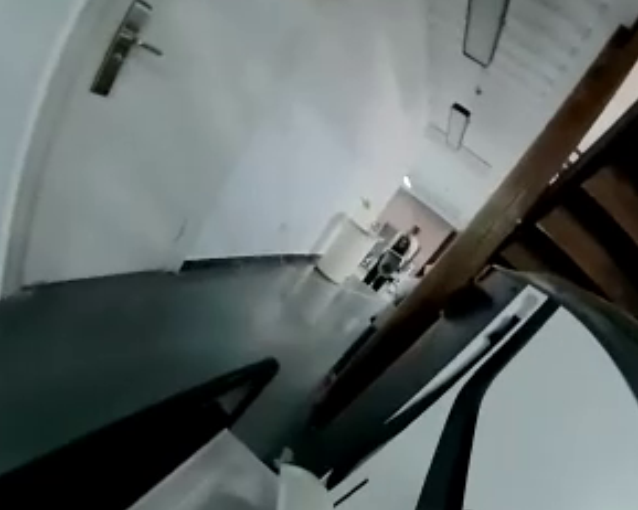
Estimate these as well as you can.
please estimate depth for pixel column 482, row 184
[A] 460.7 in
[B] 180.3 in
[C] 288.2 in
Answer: [B]
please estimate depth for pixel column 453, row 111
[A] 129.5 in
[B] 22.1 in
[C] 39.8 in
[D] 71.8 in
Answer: [A]
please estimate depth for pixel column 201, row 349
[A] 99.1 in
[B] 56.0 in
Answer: [B]
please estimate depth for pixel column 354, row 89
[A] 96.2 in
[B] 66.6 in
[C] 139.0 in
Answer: [A]
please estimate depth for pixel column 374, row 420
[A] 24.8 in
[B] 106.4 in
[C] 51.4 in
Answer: [A]
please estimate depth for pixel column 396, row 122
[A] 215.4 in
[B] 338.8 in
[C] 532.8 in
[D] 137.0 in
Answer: [D]
